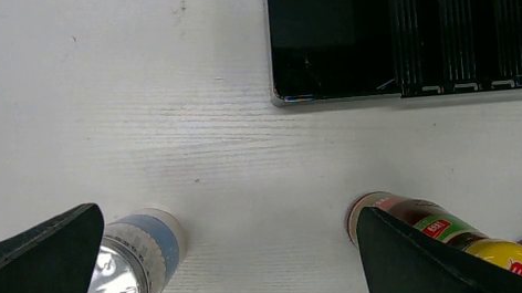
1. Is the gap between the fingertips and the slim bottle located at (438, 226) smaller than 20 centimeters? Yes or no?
Yes
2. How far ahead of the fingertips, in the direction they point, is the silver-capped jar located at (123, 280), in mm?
10 millimeters ahead.
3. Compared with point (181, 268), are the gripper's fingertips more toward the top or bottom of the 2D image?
The gripper's fingertips are nearer the top of the 2D image than point (181, 268).
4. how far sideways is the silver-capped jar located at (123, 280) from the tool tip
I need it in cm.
Probably 5.5 centimeters left.
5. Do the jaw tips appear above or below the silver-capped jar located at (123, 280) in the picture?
The jaw tips appear above the silver-capped jar located at (123, 280) in the picture.
